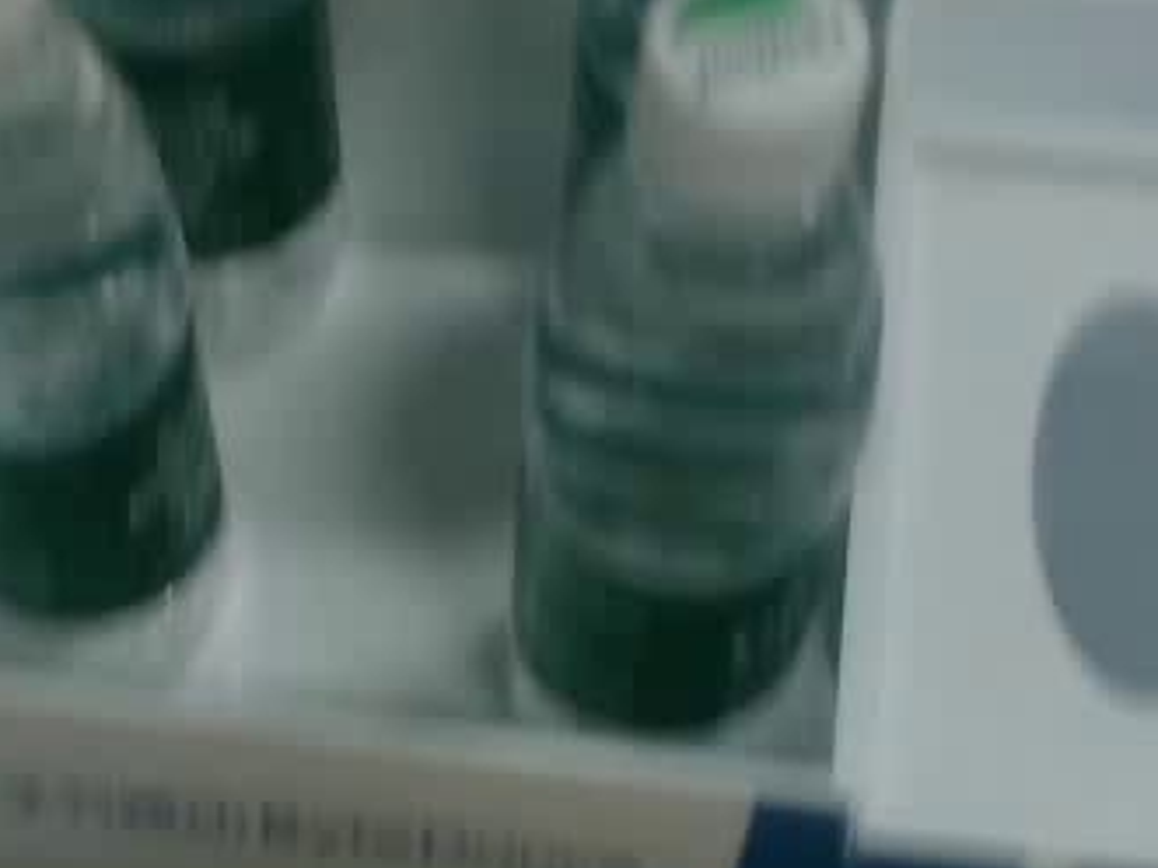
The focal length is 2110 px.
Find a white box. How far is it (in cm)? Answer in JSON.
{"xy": [1145, 764], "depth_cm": 37.6}
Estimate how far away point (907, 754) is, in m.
0.377
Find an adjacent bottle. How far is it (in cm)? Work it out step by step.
Position in the image: (708, 334)
Edge pixels: (540, 317), (876, 368)
Apparent span = √((876 - 540)² + (368 - 317)²) = 340 px
Real span ≈ 5.4 cm
Distance from the camera = focal length × real span / apparent span = 2110 × 5.4 / 340 = 33.5 cm
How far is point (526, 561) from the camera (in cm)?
39.4
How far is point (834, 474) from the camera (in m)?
0.349
